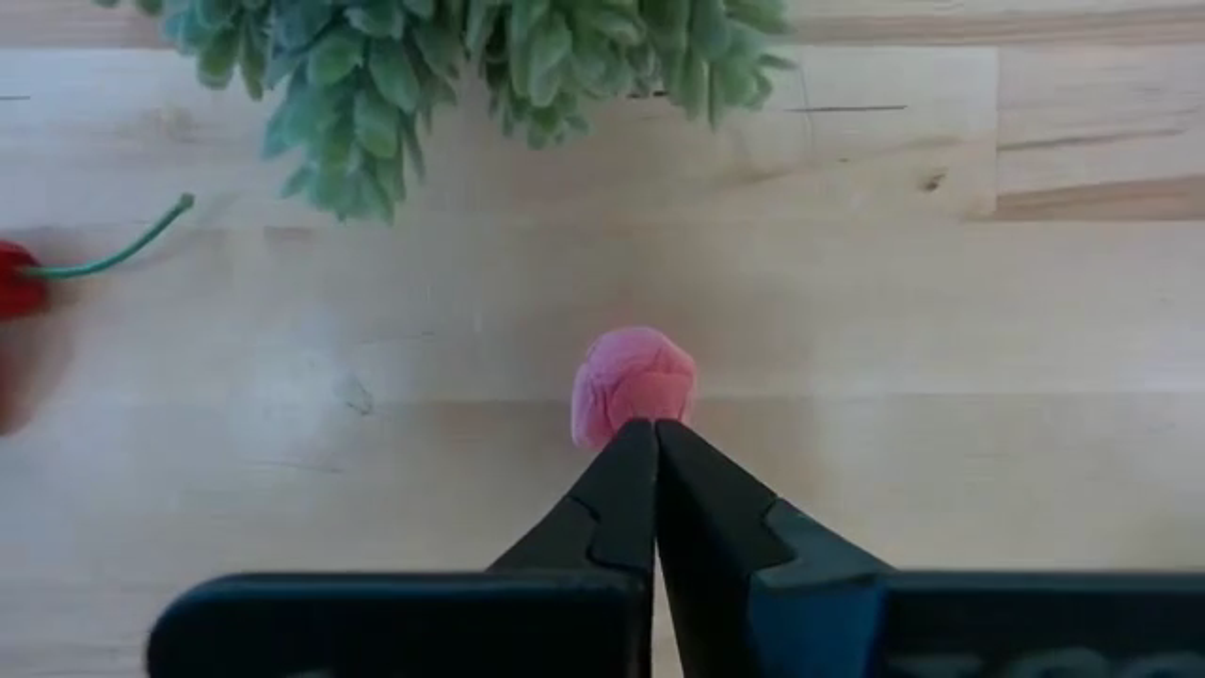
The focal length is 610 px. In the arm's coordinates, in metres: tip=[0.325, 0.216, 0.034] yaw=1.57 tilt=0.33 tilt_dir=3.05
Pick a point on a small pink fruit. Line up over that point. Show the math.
Small pink fruit: pixel (633, 383)
Spot straight below the gripper: (641, 415)
Offset right in the picture: about -0.003 m
Offset up in the picture: about 0.010 m
Picture right, in the arm's axes = (cos(yaw), sin(yaw)) = (cos(1.57), sin(1.57)) = (0.001, 1.000)
Picture up, in the arm's axes = (-sin(yaw), cos(yaw)) = (-1.000, 0.001)
Move = offset right * picture right + offset up * picture up = -0.003 * (0.001, 1.000) + 0.010 * (-1.000, 0.001) = (-0.010, -0.003) m
Target = tip + move = (0.325, 0.216) + (-0.010, -0.003) = (0.315, 0.213) m
Length of the move = sqrt((-0.010)^2 + (-0.003)^2) = 0.010 m
Lined up already (within 0.02 m)? 0.010 < 0.02, so yes
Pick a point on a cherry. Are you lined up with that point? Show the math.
Cherry: pixel (23, 283)
Spot straight below the gripper: (641, 415)
Offset right in the picture: about -0.154 m
Offset up in the picture: about 0.035 m
Picture right, in the arm's axes = (cos(yaw), sin(yaw)) = (cos(1.57), sin(1.57)) = (0.001, 1.000)
Picture up, in the arm's axes = (-sin(yaw), cos(yaw)) = (-1.000, 0.001)
Move = offset right * picture right + offset up * picture up = -0.154 * (0.001, 1.000) + 0.035 * (-1.000, 0.001) = (-0.035, -0.154) m
Target = tip + move = (0.325, 0.216) + (-0.035, -0.154) = (0.290, 0.062) m
Length of the move = sqrt((-0.035)^2 + (-0.154)^2) = 0.158 m
Lined up (within 0.02 m)? 0.158 >= 0.02, so no
